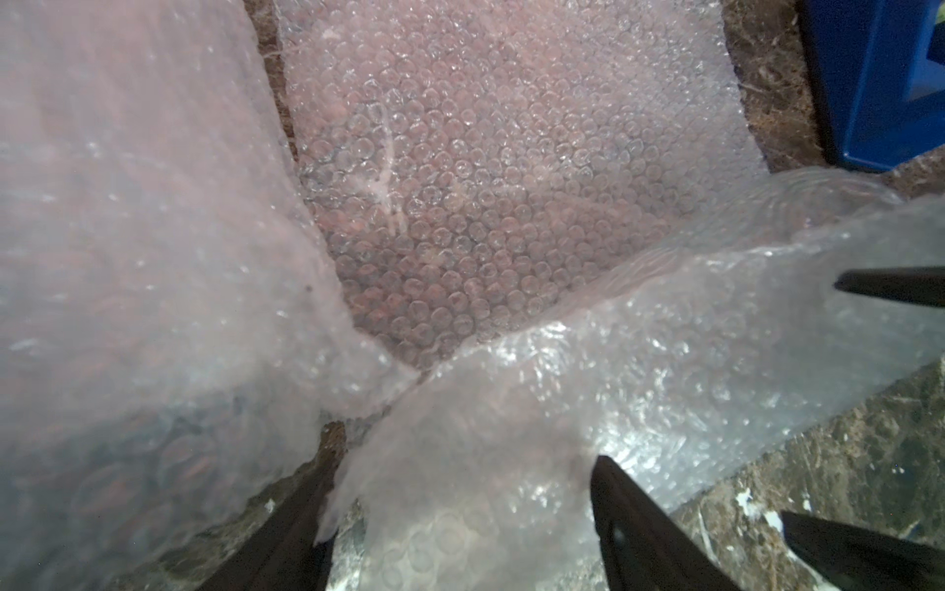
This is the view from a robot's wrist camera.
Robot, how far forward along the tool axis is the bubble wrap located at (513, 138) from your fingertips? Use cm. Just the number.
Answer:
14.0
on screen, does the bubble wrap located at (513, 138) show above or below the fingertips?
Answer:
above
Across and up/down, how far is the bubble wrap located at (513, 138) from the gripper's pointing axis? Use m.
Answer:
right: 0.028, up: 0.073
